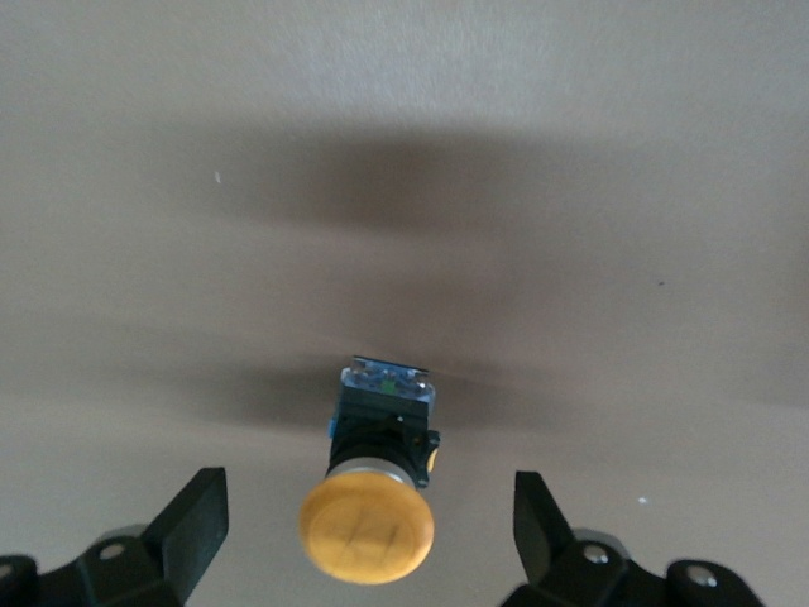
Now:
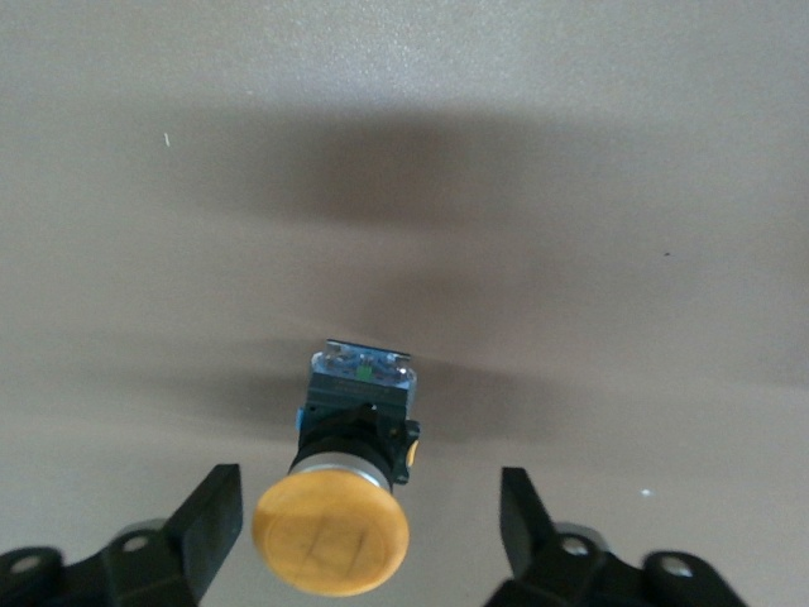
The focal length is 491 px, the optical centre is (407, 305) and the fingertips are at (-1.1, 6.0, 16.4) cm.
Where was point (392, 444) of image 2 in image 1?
[415, 451]
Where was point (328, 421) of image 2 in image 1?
[359, 430]
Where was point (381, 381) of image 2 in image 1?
[403, 394]
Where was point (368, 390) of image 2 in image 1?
[393, 402]
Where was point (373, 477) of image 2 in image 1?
[403, 479]
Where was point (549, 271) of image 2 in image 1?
[552, 291]
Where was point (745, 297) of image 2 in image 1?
[733, 323]
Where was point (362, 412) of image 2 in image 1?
[390, 423]
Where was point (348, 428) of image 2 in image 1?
[377, 436]
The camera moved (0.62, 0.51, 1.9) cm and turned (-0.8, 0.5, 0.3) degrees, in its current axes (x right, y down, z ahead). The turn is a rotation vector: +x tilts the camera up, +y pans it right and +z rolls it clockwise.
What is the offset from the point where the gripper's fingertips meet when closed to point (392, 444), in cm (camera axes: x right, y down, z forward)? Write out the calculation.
Same point in image 1: (415, 451)
Lens distortion: small
Without the rotation = (415, 451) rotated by (0.8, -0.5, -0.3) degrees = (411, 444)
Disparity in x = 411 - 392 = 19 px
Pixels from centre = 411 - 407 = 4 px
Depth = (focal length * move right - pixels from centre * move ahead) / disparity = (491 * 0.62 - 4 * 1.9) / 19 = (304.42 - 7.6) / 19 = 296.82 / 19 = 15.6 cm
Right of the camera = (x - centre x) * depth / focal length = (392 - 407) * 15.6 / 491 = -0.5 cm
Down from the camera = (y - centre y) * depth / focal length = (444 - 305) * 15.6 / 491 = 4.4 cm
From the fingertips = (right, down, depth) - fingertips = (-0.5, 4.4, 15.6) - (-1.1, 6.0, 16.4) = (0.6, -1.6, -0.8) cm
Between the fingers? maybe
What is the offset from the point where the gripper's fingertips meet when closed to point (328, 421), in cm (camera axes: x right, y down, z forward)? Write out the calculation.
Same point in image 1: (359, 430)
Lens distortion: small, but the point shifts too little to triangulate reliably
Depth by eye ≈ 15.0 cm
Right of the camera = (x - centre x) * depth / focal length = (328 - 407) * 15.0 / 491 = -2.4 cm
Down from the camera = (y - centre y) * depth / focal length = (421 - 305) * 15.0 / 491 = 3.5 cm
From the fingertips = (right, down, depth) - fingertips = (-2.4, 3.5, 15.0) - (-1.1, 6.0, 16.4) = (-1.3, -2.5, -1.4) cm
Between the fingers? no
